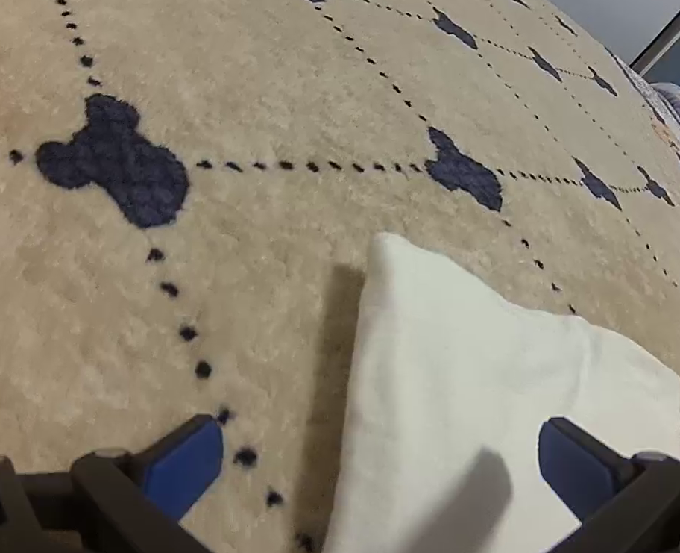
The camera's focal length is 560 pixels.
Measured point to point, the spot at pixel [202, 202] and the beige blanket located at [234, 63] are 109mm apart.
The folded white garment located at [480, 377] appears at a camera distance of 181mm.
The depth of the beige blanket located at [234, 63] is 273mm.
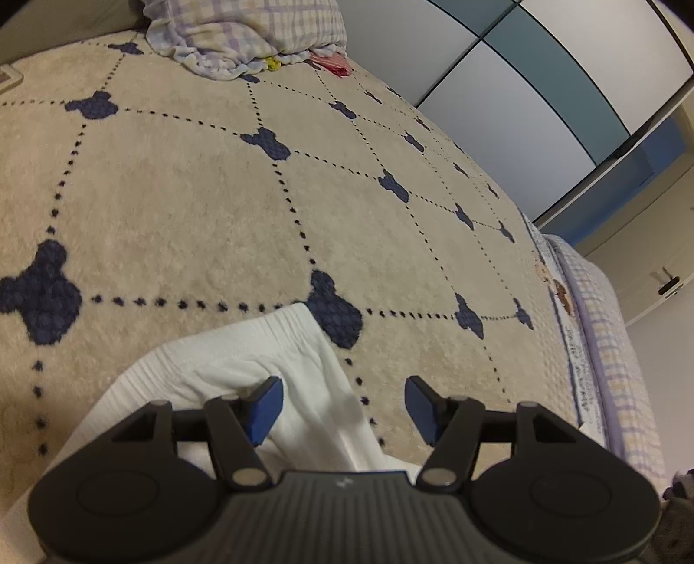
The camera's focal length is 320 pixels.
Measured point to point, the beige blanket located at [195, 208] and the spot at pixel [113, 332] are 118mm apart.
The beige blanket located at [195, 208] appears at a camera distance of 221mm.
The depth of the spot at pixel [113, 332] is 145mm.
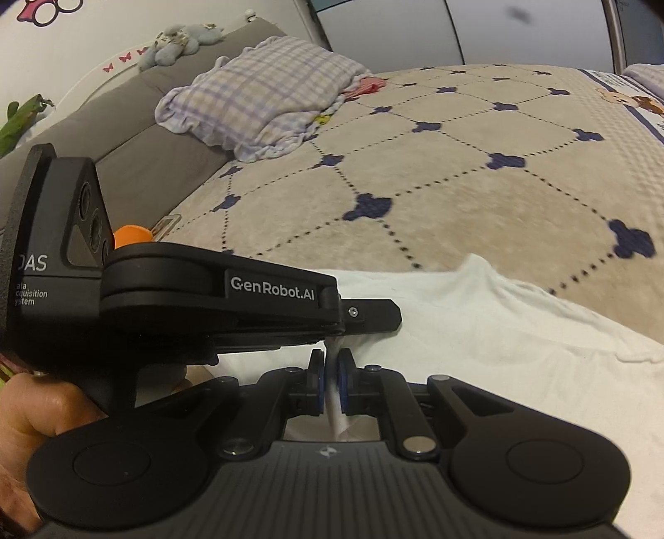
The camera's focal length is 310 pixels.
Measured point to point, the grey headboard located at [137, 145] and the checked pillow located at [270, 91] are 376mm apart.
The grey headboard located at [137, 145] appears at a camera distance of 614mm.
The depth of the checked pillow located at [270, 91] is 706mm.
